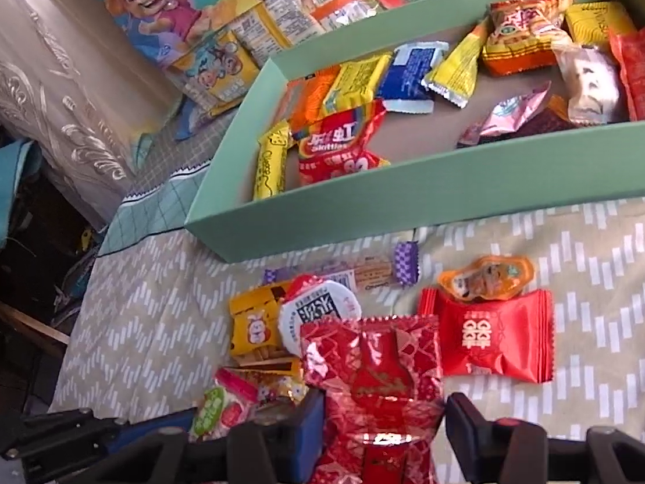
Someone facing the camera is told to glance toward the orange jelly cup. With 12 o'clock straight ahead, should they glance nearer 9 o'clock or 3 o'clock?
A) 9 o'clock B) 3 o'clock
=> A
If the two objects were actually the same size, which would look smaller in the image, the crinkled red foil packet at (x=370, y=379) or the orange jelly cup?
A) the orange jelly cup B) the crinkled red foil packet
=> A
If a depth image from this camera shows near things brighter, would the orange jelly cup appear brighter than the crinkled red foil packet at (x=370, y=379)?
A) no B) yes
=> A
If the arm adds an item to the left end of the row formed by the crinkled red foil packet at (x=370, y=379) and the orange jelly cup, which one does it go next to, the orange jelly cup or the crinkled red foil packet at (x=370, y=379)?
A) the orange jelly cup B) the crinkled red foil packet
=> B
With x increasing to the right across the image, is the x-coordinate of the red square packet at (x=492, y=338) less than that of the purple-ended bar?
A) no B) yes
=> A
To make the red square packet at (x=492, y=338)'s bounding box enclose the purple-ended bar as well, do you extend it on the left or right side?
A) left B) right
=> A
